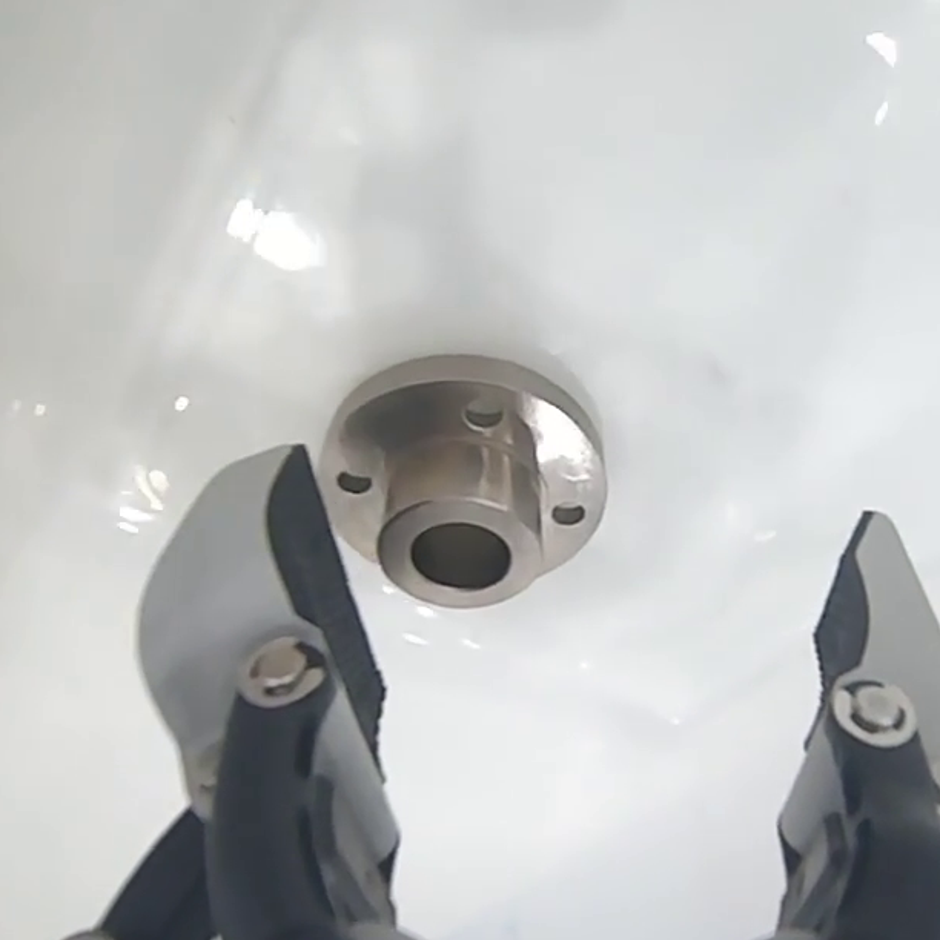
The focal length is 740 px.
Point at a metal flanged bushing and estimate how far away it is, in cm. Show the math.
Location: (458, 472)
Opposite edges: (377, 559), (551, 384)
Span in pixels = √((551 - 377)² + (559 - 384)²) = 247 px
Real span ≈ 4.5 cm
Depth = focal length × real span / span in pixels = 740 × 4.5 / 247 = 13.5 cm
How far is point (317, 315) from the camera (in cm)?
12.5
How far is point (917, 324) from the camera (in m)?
0.136
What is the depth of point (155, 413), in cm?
13.5
